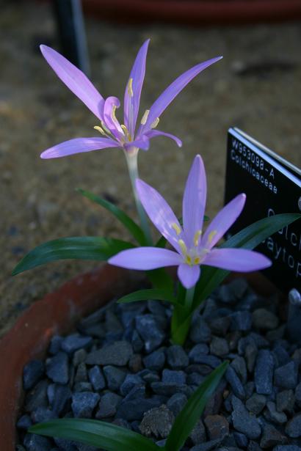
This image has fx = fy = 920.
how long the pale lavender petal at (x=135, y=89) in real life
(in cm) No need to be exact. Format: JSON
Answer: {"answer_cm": 3}
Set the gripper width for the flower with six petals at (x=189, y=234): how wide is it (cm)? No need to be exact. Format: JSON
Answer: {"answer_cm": 5}
